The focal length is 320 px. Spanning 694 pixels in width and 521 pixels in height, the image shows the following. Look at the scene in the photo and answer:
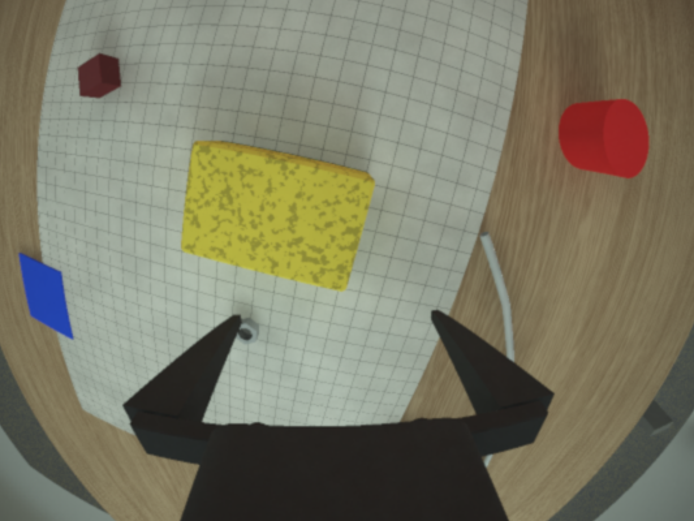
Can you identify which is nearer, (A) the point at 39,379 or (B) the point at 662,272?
(B) the point at 662,272

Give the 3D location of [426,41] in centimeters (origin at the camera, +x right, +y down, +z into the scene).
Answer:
(4.7, -12.9, 15.0)

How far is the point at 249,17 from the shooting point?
144mm

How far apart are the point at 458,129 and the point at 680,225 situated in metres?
0.275

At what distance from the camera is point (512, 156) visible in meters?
0.177

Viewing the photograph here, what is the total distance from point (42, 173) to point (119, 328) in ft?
0.507

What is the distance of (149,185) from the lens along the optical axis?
180 millimetres

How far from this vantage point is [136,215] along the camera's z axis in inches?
7.35

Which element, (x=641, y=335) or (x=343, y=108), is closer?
(x=343, y=108)

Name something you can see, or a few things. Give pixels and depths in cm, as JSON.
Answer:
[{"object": "cylinder", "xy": [604, 137], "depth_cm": 12.6}, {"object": "nut", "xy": [245, 335], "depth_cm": 21.5}, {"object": "tile", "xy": [46, 295], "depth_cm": 21.0}, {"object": "sponge", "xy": [275, 212], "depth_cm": 14.8}, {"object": "cube", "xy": [99, 76], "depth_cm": 13.1}]

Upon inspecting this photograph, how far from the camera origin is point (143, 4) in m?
0.133

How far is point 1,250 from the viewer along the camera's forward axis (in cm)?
19.9

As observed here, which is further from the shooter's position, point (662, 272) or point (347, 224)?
point (662, 272)

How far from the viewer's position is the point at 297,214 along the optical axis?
0.148 metres

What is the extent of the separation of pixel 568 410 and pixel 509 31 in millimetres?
363

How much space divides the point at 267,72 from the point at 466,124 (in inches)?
4.82

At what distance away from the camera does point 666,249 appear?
198 mm

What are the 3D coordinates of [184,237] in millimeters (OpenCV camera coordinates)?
(-86, -12, 152)
